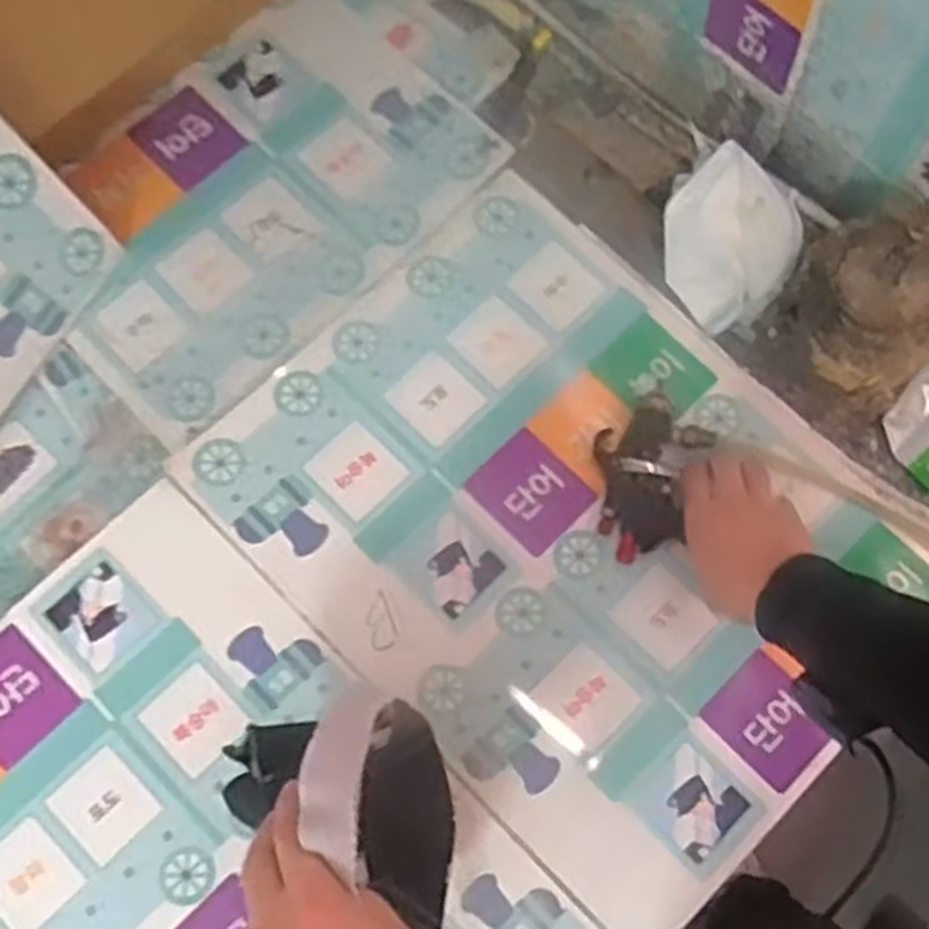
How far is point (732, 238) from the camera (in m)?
0.791
